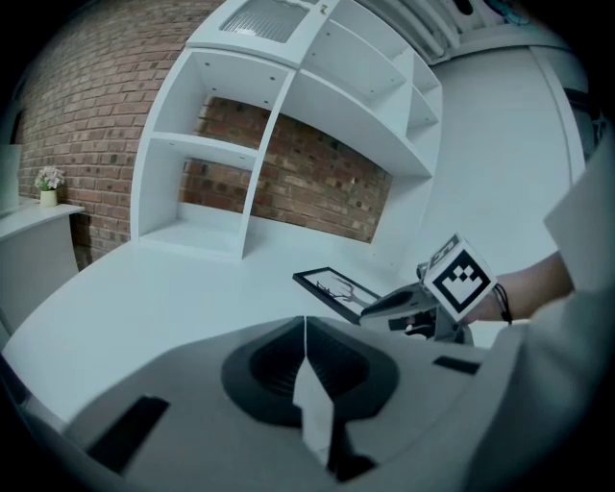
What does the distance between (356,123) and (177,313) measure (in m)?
0.663

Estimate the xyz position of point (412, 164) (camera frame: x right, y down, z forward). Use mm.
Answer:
(474, -365, 511)

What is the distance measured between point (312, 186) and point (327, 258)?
0.348m

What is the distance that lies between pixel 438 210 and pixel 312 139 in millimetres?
653

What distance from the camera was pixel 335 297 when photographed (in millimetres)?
292

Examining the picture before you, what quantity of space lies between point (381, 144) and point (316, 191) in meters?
0.354

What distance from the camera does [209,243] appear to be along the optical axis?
1.117ft

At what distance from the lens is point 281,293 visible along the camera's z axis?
0.877 ft

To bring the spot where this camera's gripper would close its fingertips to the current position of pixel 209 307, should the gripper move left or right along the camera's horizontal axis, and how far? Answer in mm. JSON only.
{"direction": "left", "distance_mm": 146}

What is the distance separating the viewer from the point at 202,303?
0.583ft

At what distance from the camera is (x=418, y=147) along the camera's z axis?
56.0cm

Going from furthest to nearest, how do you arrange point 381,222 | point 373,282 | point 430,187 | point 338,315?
1. point 381,222
2. point 430,187
3. point 373,282
4. point 338,315

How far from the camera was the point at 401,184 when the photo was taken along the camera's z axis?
2.223 feet

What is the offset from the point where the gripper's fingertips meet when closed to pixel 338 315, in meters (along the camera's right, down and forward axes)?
(0.052, 0.074, 0.139)

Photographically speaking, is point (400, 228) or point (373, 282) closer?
point (373, 282)

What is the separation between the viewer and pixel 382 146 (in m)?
0.478

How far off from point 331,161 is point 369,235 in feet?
1.732

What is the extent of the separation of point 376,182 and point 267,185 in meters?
0.639

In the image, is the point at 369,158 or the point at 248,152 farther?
the point at 369,158

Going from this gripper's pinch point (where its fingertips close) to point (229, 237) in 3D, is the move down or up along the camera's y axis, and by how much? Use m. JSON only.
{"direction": "up", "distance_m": 0.081}

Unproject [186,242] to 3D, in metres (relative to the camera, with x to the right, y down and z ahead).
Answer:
(-0.295, -0.010, 0.301)

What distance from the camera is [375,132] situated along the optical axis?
1.330ft

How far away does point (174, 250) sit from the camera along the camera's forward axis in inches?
10.51

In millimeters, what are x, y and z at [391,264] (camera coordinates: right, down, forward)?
(444, 95, 689)

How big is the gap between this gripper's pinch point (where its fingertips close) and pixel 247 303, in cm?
15.0

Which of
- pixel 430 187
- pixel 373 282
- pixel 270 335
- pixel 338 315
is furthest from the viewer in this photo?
pixel 430 187

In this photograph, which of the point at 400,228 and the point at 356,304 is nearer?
the point at 356,304
